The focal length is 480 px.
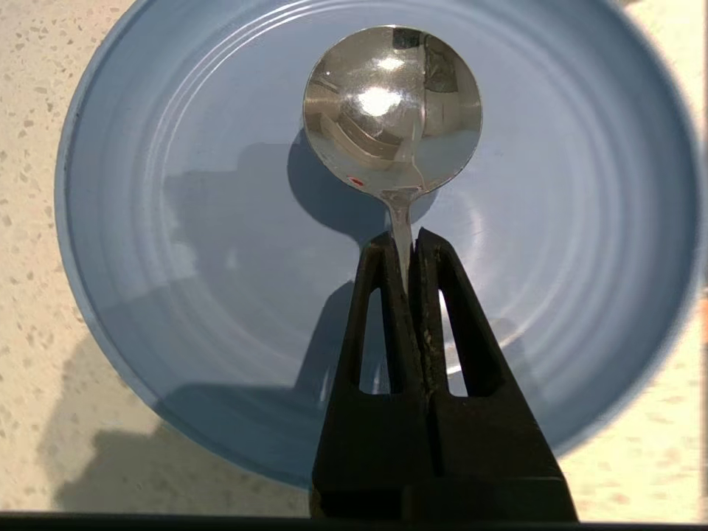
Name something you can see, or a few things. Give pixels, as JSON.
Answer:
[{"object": "spoon", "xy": [393, 111]}, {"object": "plate", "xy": [183, 222]}]

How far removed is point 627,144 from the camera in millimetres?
196

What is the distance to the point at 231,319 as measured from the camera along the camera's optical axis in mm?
194

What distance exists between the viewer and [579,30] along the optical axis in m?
0.202

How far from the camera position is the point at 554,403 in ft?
0.553

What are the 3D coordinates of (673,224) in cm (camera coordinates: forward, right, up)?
(18.3, 12.4, 1.6)

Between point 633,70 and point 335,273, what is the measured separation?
0.489 feet

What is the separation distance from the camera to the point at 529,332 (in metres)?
0.185

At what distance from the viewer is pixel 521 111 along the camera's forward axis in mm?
207

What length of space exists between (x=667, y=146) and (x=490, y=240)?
0.259ft

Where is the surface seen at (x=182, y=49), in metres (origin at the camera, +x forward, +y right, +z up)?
(0.203, -0.072, 0.091)

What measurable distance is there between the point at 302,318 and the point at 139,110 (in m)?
0.110

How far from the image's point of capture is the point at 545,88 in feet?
0.682

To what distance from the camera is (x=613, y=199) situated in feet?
0.637

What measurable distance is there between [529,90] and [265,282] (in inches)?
5.55
